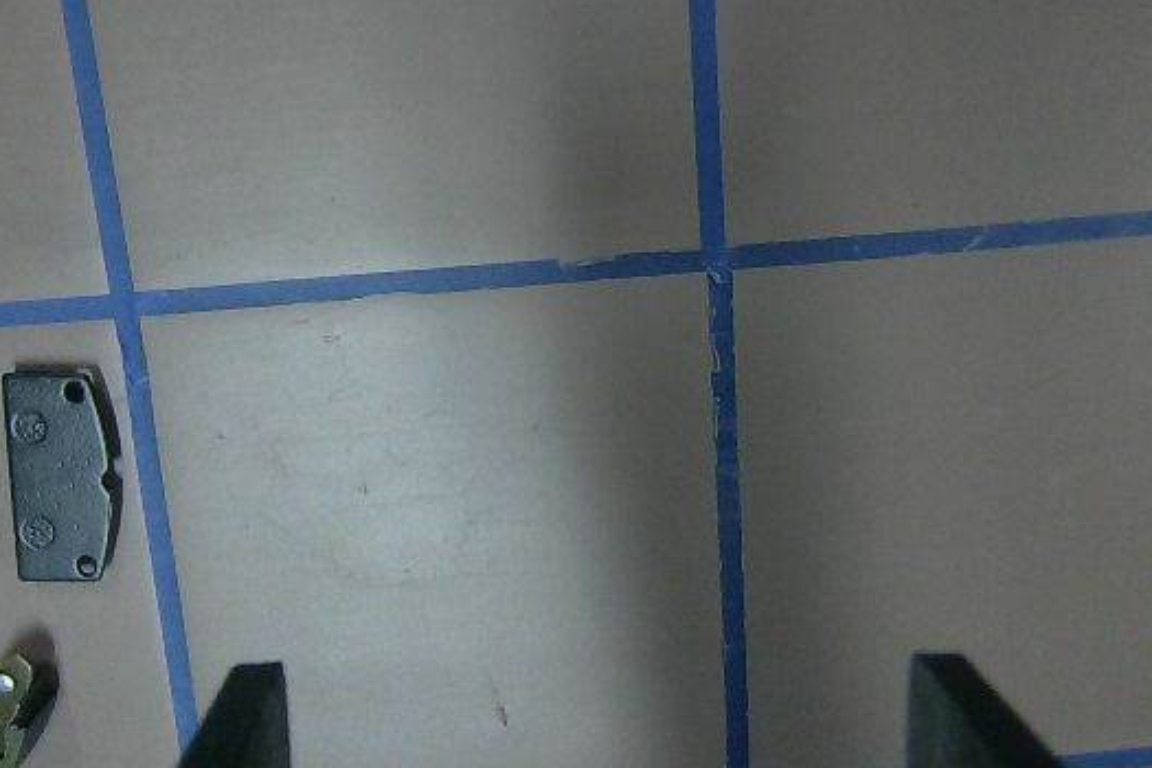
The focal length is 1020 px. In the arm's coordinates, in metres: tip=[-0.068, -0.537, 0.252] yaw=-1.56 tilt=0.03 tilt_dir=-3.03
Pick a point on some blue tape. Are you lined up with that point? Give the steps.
Blue tape: at (95, 170)
Where the gripper would land: (545, 364)
Gap right in the image ≈ -0.177 m
Gap up in the image ≈ 0.083 m
Image right, in the arm's axes = (cos(yaw), sin(yaw)) = (cos(-1.56), sin(-1.56)) = (0.011, -1.000)
Image up, in the arm's axes = (-sin(yaw), cos(yaw)) = (1.000, 0.011)
Move = gap right × image right + gap up × image up = -0.177 × (0.011, -1.000) + 0.083 × (1.000, 0.011) = (0.081, 0.178) m
New position = tip + move = (-0.068, -0.537) + (0.081, 0.178) = (0.013, -0.359) m
Distance to move = √(0.081² + 0.178²) = 0.196 m
Lined up (within 0.02 m)? 0.196 ≥ 0.02, so no
